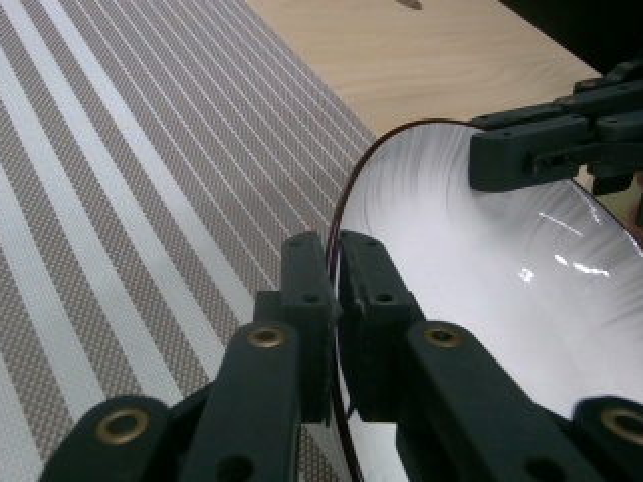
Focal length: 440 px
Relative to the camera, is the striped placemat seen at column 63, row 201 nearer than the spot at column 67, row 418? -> No
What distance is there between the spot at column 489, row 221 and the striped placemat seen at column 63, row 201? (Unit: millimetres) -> 187 millimetres
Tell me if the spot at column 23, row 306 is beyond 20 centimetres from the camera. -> No
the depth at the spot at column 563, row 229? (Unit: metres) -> 0.201 metres
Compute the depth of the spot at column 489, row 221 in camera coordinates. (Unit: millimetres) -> 199 millimetres
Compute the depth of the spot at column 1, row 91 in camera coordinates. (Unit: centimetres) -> 20.1 centimetres
